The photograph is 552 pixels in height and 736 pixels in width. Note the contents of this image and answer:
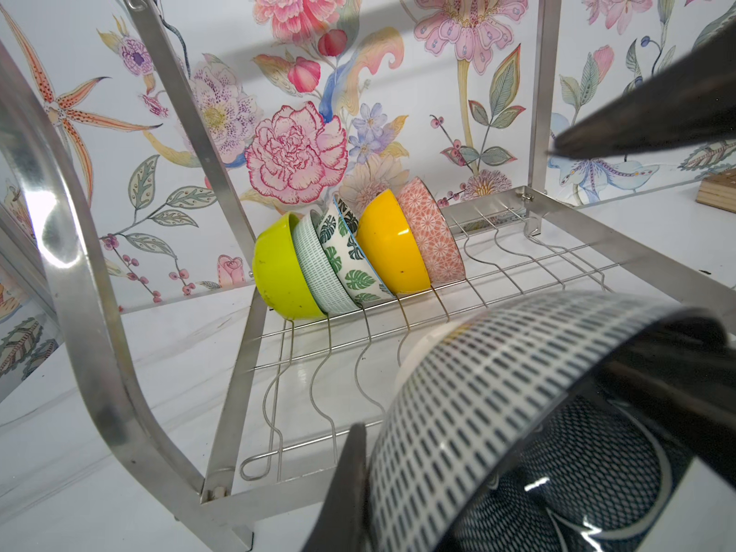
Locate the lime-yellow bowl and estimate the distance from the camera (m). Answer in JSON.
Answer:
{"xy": [279, 272], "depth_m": 0.288}

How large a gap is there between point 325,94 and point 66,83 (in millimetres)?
329

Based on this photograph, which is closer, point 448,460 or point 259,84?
point 448,460

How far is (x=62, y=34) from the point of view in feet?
1.26

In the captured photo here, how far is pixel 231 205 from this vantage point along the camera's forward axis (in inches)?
14.11

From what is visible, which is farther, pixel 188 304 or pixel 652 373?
pixel 188 304

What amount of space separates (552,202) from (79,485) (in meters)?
0.55

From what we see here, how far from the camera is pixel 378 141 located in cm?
46.6

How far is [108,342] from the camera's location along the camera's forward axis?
14.6cm

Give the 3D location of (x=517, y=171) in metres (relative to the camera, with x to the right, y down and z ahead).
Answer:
(0.248, -0.162, 0.498)

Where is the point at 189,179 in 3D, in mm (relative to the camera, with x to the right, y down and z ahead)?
(-269, -137, 477)

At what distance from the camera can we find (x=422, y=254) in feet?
0.96

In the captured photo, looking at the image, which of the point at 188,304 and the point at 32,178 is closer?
the point at 32,178

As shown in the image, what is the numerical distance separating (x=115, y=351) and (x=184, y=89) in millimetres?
257

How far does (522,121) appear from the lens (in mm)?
464

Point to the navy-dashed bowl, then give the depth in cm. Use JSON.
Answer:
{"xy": [493, 405], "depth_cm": 5.5}

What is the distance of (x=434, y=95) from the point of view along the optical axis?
1.445ft

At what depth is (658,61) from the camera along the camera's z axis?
0.43 m

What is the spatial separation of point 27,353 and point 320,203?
1.642ft
